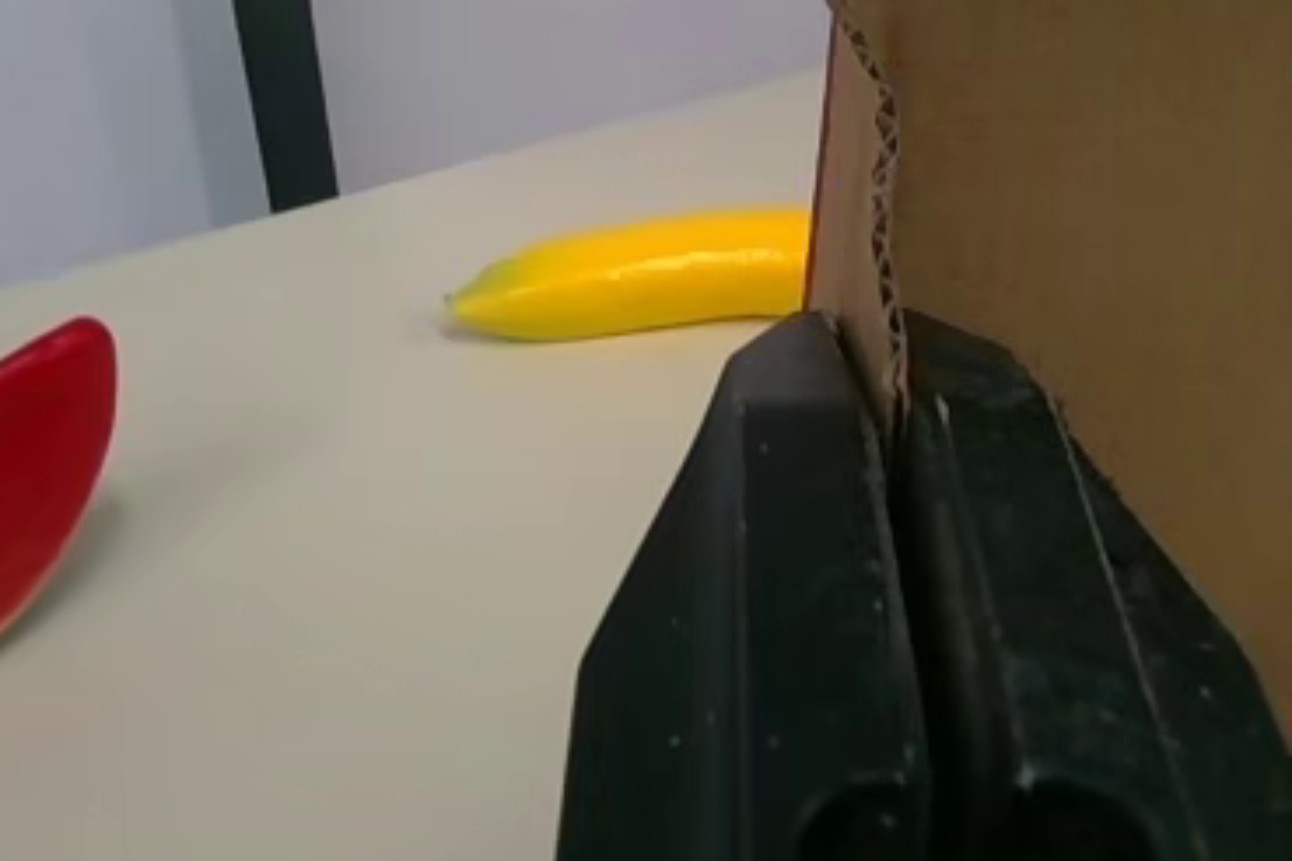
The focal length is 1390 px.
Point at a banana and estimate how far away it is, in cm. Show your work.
Location: (698, 267)
Opposite edges: (623, 225), (634, 329)
Size in pixels = √((634 − 623)² + (329 − 225)²) = 105 px
True size ≈ 3.6 cm
Depth = focal length × true size / size in pixels = 1390 × 3.6 / 105 = 47.7 cm
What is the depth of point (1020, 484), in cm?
7.0
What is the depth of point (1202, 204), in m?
0.146
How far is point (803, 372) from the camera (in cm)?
8.0
